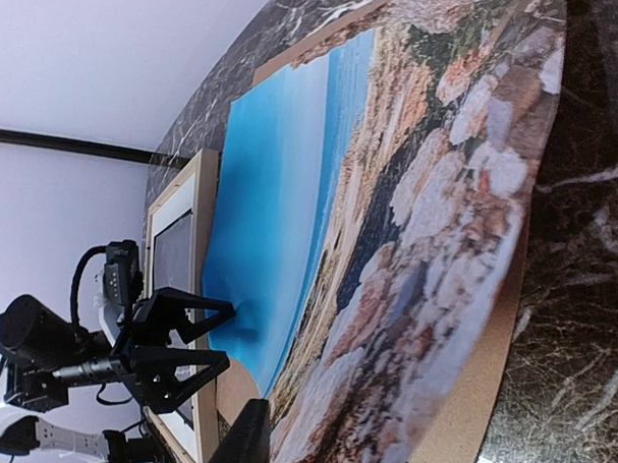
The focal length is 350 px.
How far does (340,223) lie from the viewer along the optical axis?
0.757 feet

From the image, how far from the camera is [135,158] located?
923mm

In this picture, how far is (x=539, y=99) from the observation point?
0.419 ft

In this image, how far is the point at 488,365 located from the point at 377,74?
0.187m

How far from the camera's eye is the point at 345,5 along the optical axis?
0.252 m

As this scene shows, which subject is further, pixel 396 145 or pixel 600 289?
pixel 396 145

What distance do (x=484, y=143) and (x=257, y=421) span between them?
0.151m

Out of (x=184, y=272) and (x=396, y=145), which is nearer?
(x=396, y=145)

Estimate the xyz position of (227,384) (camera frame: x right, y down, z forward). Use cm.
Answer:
(-9.0, 16.9, 35.5)

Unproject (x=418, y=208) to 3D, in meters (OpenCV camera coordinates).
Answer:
(0.058, -0.012, 0.178)

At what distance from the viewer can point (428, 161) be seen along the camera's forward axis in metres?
0.177

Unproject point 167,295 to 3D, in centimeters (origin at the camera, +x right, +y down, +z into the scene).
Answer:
(-14.6, 6.6, 33.6)

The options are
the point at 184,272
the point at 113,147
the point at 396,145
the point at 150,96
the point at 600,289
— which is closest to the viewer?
the point at 600,289

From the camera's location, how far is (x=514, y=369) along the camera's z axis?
12.8 centimetres

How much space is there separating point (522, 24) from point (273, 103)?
24.6 cm

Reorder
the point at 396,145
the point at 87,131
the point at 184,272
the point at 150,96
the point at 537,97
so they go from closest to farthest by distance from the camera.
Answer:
the point at 537,97
the point at 396,145
the point at 184,272
the point at 150,96
the point at 87,131

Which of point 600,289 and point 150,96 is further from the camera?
point 150,96

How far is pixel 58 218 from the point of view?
78.2cm

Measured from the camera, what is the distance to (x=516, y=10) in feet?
0.437

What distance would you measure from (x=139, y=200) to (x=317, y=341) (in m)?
0.874

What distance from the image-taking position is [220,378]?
37.1 cm

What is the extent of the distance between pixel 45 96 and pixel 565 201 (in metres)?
0.889

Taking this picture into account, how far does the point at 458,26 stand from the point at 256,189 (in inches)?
9.29
